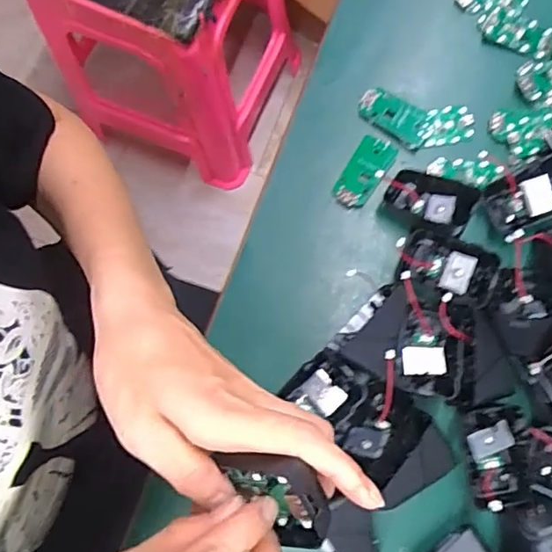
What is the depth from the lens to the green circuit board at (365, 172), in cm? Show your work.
Edges: (385, 140), (343, 206)
Physical size across the view ≈ 6.4 cm
Apparent size = √((385 − 343)² + (206 − 140)²) = 78 px
Focal length ≈ 540 px
Distance from the camera = focal length × physical size / apparent size = 540 × 6.4 / 78 = 44.3 cm
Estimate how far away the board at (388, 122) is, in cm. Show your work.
Edges: (358, 106), (422, 138)
Physical size across the view ≈ 6.0 cm
Apparent size = √((422 − 358)² + (138 − 106)²) = 72 px
Distance from the camera = focal length × physical size / apparent size = 540 × 6.0 / 72 = 45.0 cm
